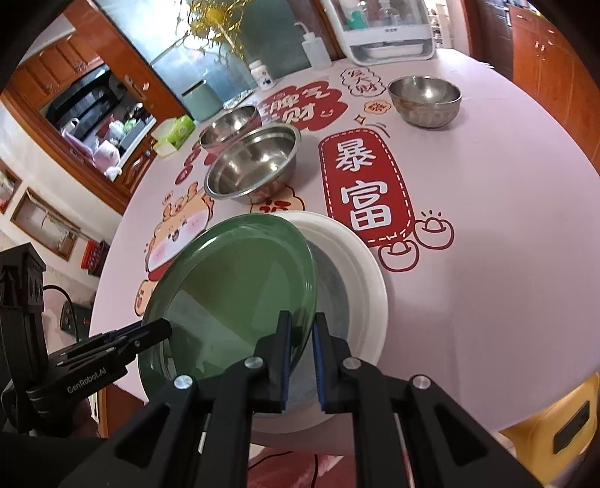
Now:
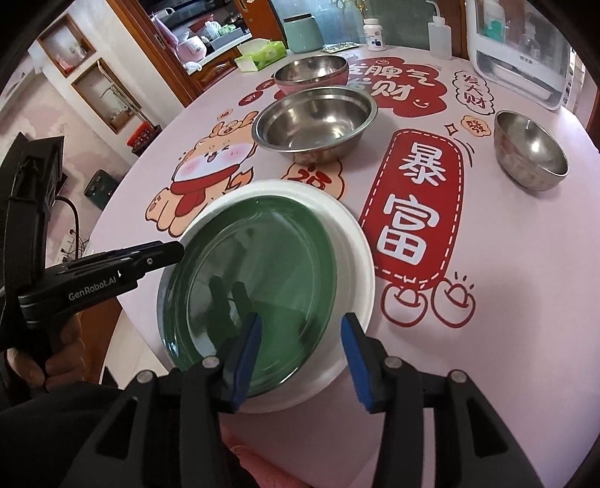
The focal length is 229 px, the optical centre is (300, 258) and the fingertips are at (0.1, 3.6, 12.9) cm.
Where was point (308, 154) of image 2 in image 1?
[261, 191]
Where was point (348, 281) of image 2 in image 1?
[348, 260]
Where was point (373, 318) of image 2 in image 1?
[384, 276]
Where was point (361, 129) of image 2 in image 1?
[294, 153]
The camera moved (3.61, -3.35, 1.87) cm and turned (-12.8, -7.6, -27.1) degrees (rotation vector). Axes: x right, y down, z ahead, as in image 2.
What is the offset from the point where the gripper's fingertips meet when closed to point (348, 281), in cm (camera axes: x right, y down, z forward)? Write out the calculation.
In image 1: (348, 260)
Lens distortion: small
Without the rotation = (348, 260) rotated by (12.8, 7.6, 27.1) degrees = (386, 239)
Disparity in y = 239 − 281 = -42 px
Pixels from centre = 239 − 258 = -19 px
Depth = (focal length × move down − pixels from centre × move ahead) / disparity = (229 × (-3.35) − (-19) × 1.87) / (-42) = (-767.15 − (-35.53)) / (-42) = -731.62 / (-42) = 17.4 cm
Right of the camera = (x − centre x) × depth / focal length = (348 − 300) × 17.4 / 229 = 3.6 cm
Down from the camera = (y − centre y) × depth / focal length = (281 − 258) × 17.4 / 229 = 1.7 cm
Offset = (right, down, depth) − fingertips = (3.6, 1.7, 17.4) − (0.1, 3.6, 12.9) = (3.5, -1.9, 4.5) cm
If I closed now, would that point be between the fingertips? no
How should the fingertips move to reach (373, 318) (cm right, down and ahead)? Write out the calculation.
In image 1: (384, 276)
Lens distortion: small
Without the rotation = (384, 276) rotated by (12.8, 7.6, 27.1) degrees = (412, 271)
Disparity in y = 271 − 318 = -47 px
Pixels from centre = 271 − 258 = 13 px
Depth = (focal length × move down − pixels from centre × move ahead) / disparity = (229 × (-3.35) − 13 × 1.87) / (-47) = (-767.15 − 24.31) / (-47) = -791.46 / (-47) = 16.8 cm
Right of the camera ≈ 5.6 cm
Down from the camera ≈ 4.6 cm
Offset = (right, down, depth) − fingertips = (5.6, 4.6, 16.8) − (0.1, 3.6, 12.9) = (5.5, 1.0, 3.9) cm
If I closed now, would that point be between the fingertips? no
